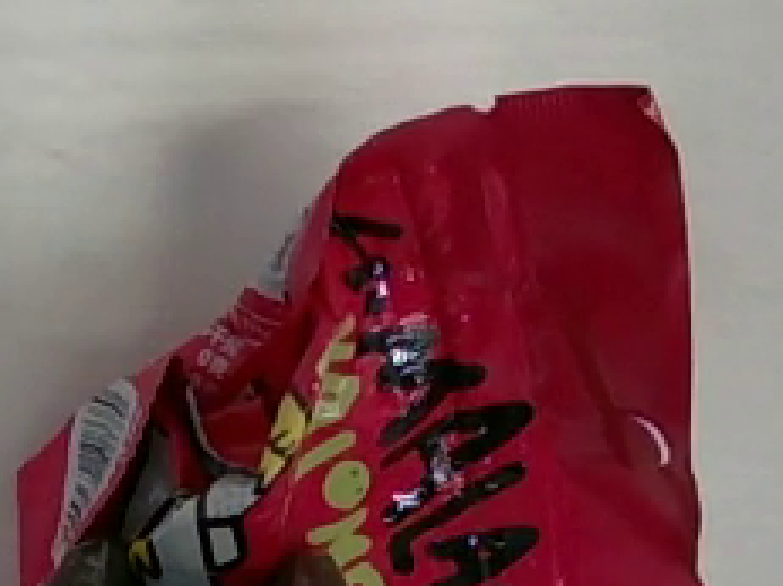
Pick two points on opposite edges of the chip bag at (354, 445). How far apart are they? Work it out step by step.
Actual size ~ 7.4 cm
Edges: (19, 502), (690, 388)
Size in the image = sqrt((690 - 19)**2 + (502 - 388)**2) = 681 px
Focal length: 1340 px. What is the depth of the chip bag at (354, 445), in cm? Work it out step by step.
Distance = focal length * actual size / size in the image = 1340 * 7.4 / 681 = 14.6 cm
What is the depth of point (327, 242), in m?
0.126
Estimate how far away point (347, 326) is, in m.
0.129
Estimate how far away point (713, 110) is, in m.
0.172
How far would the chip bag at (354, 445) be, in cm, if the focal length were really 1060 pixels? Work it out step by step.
Distance = focal length * actual size / size in the image = 1060 * 7.4 / 681 = 11.5 cm
